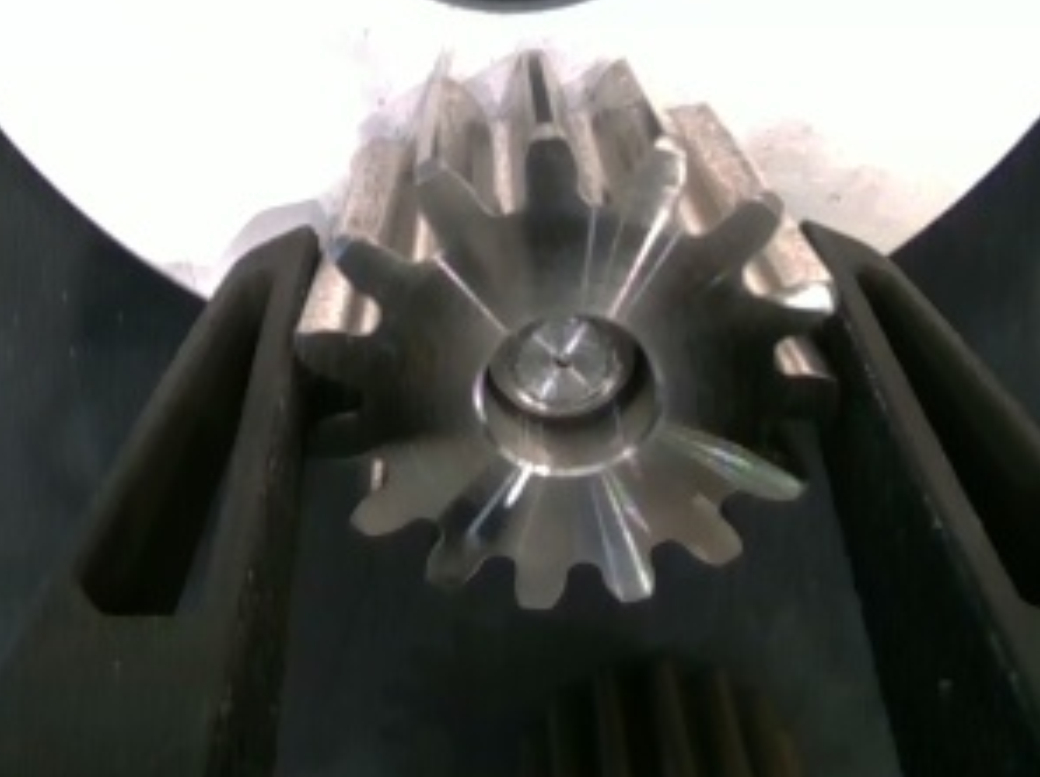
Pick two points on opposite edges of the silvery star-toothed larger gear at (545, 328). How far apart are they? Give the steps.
Actual size ≈ 4.4 cm
Edge pixels: (330, 257), (795, 411)
Size in the image = sqrt((795 - 330)^2 + (411 - 257)^2) = 490 px
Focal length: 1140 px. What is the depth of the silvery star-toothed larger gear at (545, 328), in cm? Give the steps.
Distance = focal length * actual size / size in the image = 1140 * 4.4 / 490 = 10.2 cm
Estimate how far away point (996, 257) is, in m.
0.136
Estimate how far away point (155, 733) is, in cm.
6.8
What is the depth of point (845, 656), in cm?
16.4
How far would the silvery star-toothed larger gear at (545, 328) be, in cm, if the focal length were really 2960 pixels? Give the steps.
Distance = focal length * actual size / size in the image = 2960 * 4.4 / 490 = 26.6 cm
